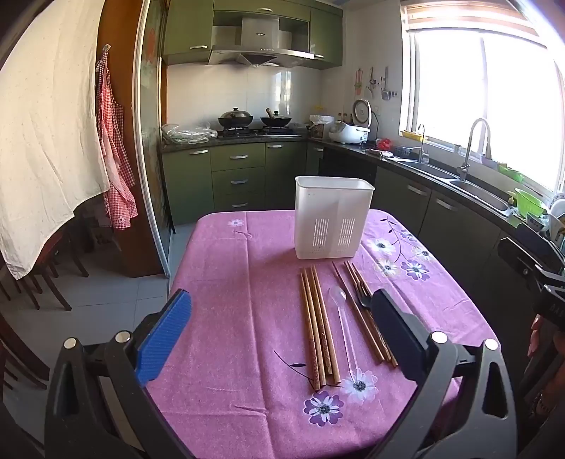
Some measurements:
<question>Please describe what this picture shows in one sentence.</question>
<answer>The picture shows a kitchen with green cabinets and a table covered by a pink flowered cloth, on which a white container, several sticks and other utensils are placed, with gripper jaws visible in the foreground.</answer>
<question>how far away is the spot at pixel (322, 287) from the camera in this shot
[centimetres]</question>
<answer>Roughly 37.0cm.</answer>
<question>Guess how far the white plastic utensil holder at pixel (331, 222) is from the lens. [centimetres]</question>
<answer>Roughly 39.5cm.</answer>
<question>How far off is the pink flowered cloth at pixel (247, 282) from whoever took this picture? [centimetres]</question>
<answer>Roughly 37.8cm.</answer>
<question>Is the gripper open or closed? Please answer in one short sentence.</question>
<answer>The gripper is open.</answer>
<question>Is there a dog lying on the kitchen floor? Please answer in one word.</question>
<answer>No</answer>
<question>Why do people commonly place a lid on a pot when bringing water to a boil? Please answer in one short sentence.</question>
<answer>A lid traps heat, so the water boils faster.</answer>
<question>depth of the point at pixel (363, 300)
[centimetres]</question>
<answer>Roughly 33.3cm.</answer>
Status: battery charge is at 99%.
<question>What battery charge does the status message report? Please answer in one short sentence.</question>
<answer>The reported battery charge is 99%.</answer>
